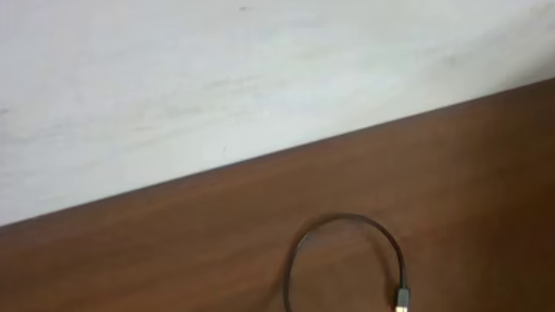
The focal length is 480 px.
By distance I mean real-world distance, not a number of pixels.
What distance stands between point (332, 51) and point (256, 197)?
0.19m

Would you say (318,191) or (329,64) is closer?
(329,64)

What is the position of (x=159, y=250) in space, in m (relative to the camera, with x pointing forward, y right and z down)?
(0.516, -0.125, 0.101)

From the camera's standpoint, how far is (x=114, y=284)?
19.55 inches

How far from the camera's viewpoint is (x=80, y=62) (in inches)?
14.84

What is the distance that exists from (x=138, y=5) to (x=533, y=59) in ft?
1.60

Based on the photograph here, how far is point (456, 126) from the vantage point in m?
0.61

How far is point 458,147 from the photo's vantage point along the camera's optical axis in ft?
1.96

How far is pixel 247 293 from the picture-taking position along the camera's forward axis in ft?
1.62

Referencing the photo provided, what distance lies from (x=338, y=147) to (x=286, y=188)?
87mm

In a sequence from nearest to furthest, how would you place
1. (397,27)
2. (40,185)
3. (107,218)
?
(397,27), (40,185), (107,218)

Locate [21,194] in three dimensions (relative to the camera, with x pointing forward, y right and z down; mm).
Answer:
(490, -250, 39)

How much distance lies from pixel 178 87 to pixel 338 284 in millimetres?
256

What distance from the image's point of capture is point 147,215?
53.7cm

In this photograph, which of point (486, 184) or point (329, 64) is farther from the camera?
point (486, 184)

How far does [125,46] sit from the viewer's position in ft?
1.24

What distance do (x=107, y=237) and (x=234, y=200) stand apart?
0.14 metres

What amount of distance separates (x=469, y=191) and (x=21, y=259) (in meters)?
0.50

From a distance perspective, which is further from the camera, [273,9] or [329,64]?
[329,64]

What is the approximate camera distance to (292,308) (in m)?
0.49

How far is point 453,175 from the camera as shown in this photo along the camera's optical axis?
0.57 metres

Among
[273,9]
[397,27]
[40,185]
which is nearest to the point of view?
[273,9]

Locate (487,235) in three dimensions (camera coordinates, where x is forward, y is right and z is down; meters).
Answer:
(0.535, 0.245, 0.092)
